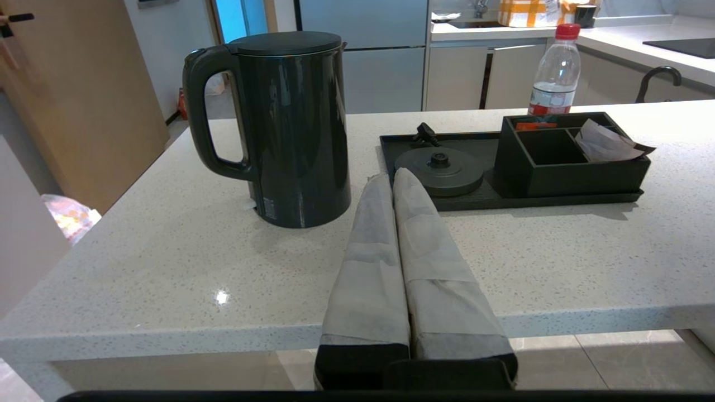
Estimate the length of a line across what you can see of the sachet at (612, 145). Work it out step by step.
True span ≈ 4.2 cm
Edges: (604, 161), (618, 134)
Apparent span = √((618 − 604)² + (161 − 134)²) = 30 px
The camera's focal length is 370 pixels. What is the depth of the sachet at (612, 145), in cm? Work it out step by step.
Distance = focal length × true span / apparent span = 370 × 4.2 / 30 = 51.8 cm
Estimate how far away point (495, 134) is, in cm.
71.0
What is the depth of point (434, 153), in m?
0.600
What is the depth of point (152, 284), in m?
0.411
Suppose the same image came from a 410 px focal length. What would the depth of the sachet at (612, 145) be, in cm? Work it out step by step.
Distance = focal length × true span / apparent span = 410 × 4.2 / 30 = 57.4 cm
